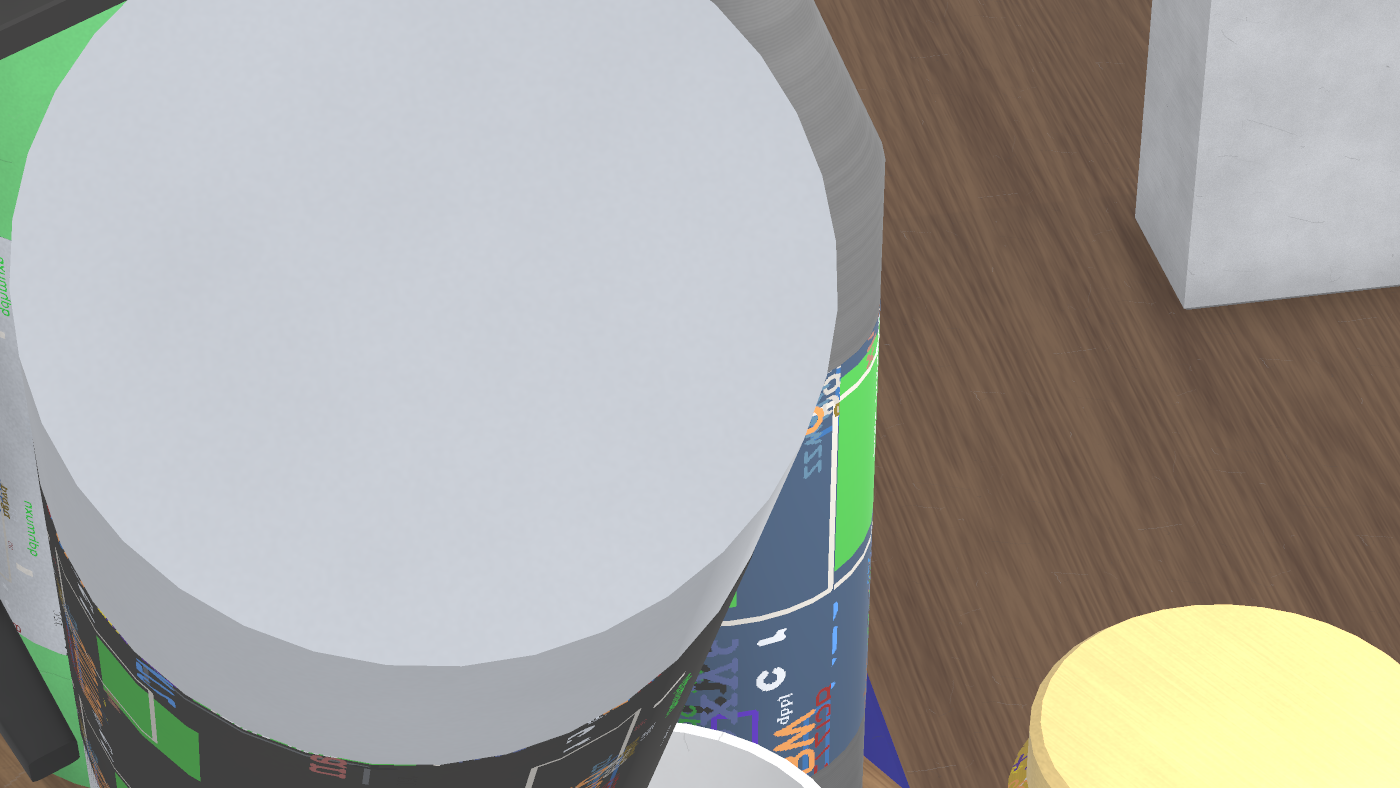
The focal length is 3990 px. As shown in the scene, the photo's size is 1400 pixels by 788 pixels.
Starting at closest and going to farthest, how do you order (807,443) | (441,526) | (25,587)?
(441,526), (807,443), (25,587)

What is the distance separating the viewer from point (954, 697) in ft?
6.75

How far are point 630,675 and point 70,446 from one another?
61 mm

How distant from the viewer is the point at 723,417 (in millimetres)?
364

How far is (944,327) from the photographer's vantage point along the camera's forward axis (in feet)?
7.66

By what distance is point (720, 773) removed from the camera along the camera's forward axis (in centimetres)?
84.1

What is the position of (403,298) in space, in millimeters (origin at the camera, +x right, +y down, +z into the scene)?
(-27, -9, 365)

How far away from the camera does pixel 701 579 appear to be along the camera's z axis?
36.5 cm

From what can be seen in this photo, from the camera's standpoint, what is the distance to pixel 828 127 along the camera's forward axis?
814 millimetres

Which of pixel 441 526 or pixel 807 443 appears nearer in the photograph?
pixel 441 526

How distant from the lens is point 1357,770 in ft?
2.40

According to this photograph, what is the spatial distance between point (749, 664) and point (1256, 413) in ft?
4.69

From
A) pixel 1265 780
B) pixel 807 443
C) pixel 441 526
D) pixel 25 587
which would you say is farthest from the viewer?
pixel 25 587

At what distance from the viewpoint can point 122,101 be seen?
1.206ft

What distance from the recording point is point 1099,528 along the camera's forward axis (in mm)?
2177

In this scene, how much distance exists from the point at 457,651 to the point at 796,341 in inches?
1.70

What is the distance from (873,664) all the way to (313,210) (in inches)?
67.94

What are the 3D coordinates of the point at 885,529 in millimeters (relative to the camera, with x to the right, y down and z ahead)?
(101, 74, 2175)

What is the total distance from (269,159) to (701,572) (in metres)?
0.06

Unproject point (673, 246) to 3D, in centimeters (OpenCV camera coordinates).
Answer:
(-0.2, -1.4, 36.9)

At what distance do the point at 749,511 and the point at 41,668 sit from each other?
603mm

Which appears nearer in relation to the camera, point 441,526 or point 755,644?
point 441,526
